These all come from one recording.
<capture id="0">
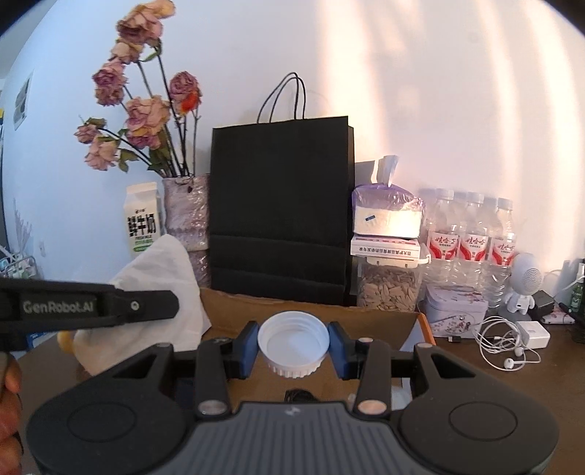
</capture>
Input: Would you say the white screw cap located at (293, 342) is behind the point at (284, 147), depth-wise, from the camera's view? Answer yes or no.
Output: no
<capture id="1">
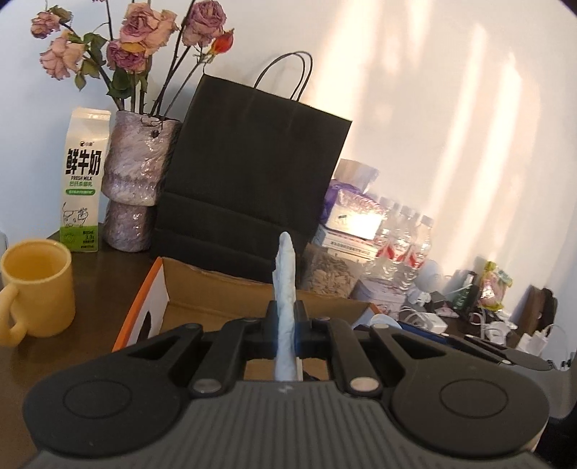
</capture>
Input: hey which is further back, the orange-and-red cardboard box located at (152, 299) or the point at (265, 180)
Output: the point at (265, 180)
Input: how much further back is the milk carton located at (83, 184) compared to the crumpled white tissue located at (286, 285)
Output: around 18.3 centimetres
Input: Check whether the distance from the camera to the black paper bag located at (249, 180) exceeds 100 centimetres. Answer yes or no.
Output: no
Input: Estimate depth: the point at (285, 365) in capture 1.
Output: around 10.3 centimetres
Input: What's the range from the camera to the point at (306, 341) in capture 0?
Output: around 12.9 centimetres
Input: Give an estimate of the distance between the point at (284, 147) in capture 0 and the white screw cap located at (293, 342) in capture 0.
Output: around 35.6 centimetres
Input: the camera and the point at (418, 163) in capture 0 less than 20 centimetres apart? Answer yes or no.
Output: no
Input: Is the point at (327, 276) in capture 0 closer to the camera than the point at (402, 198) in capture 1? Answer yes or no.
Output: yes
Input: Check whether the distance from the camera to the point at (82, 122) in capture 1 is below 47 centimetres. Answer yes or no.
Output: yes
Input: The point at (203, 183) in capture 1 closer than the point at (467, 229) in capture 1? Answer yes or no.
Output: yes
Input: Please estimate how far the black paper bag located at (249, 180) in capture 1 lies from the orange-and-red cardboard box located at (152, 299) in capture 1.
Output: around 23.3 centimetres
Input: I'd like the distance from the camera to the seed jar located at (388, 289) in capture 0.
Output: around 40.7 centimetres
